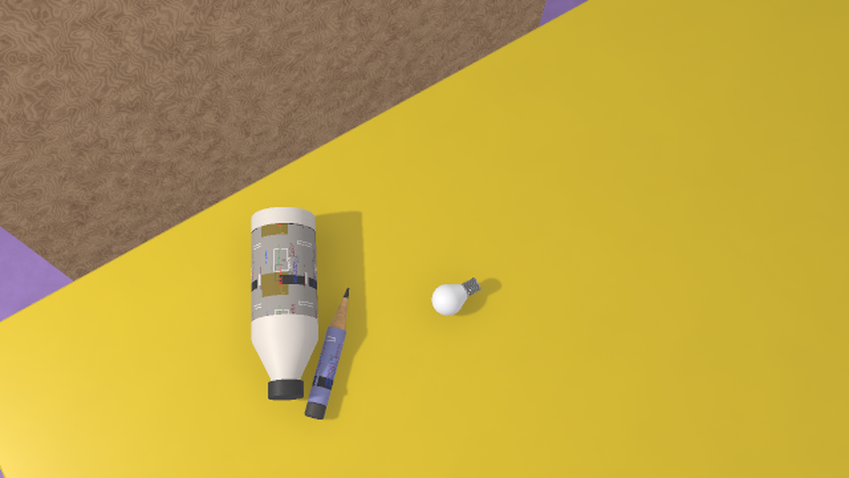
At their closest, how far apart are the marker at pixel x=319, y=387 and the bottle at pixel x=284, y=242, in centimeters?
0.7 cm
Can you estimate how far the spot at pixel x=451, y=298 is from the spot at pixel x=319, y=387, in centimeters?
13.8 cm
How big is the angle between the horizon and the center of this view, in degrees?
71 degrees
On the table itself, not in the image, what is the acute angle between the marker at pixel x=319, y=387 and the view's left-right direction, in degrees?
77 degrees
